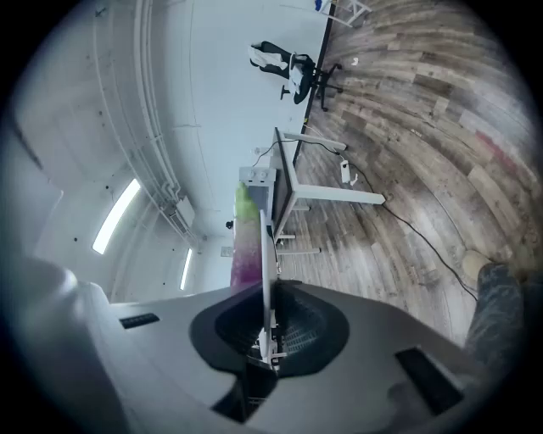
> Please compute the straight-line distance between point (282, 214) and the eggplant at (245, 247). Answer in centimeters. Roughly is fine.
Roughly 61 cm
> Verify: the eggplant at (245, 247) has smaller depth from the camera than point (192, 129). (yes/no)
Yes
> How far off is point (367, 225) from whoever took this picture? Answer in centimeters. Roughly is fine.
Roughly 91 cm
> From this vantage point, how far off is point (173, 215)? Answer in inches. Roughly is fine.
Roughly 109 in
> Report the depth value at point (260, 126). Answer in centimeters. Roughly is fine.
Roughly 212 cm
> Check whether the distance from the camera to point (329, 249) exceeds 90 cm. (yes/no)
Yes
